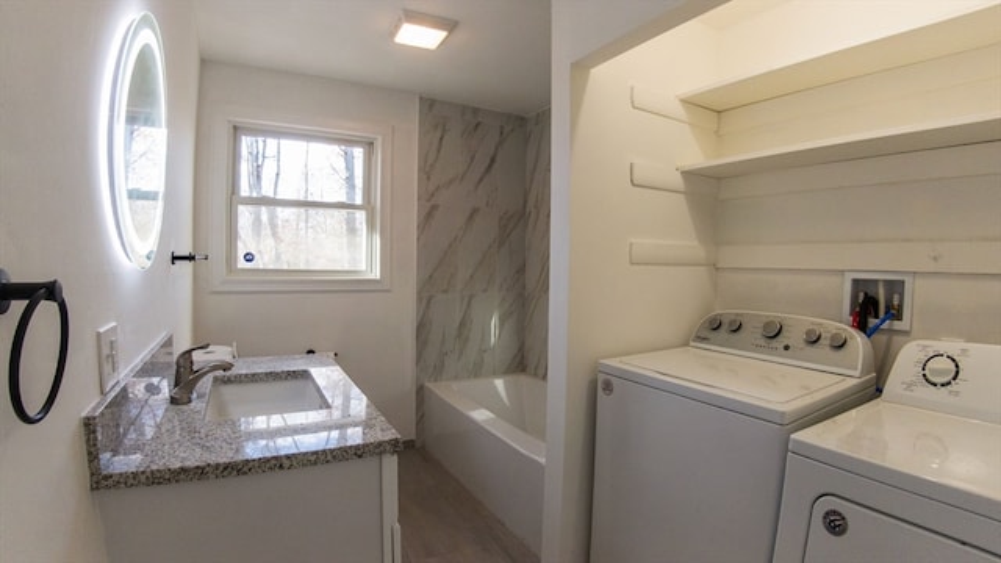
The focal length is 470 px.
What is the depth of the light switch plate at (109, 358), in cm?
96.9
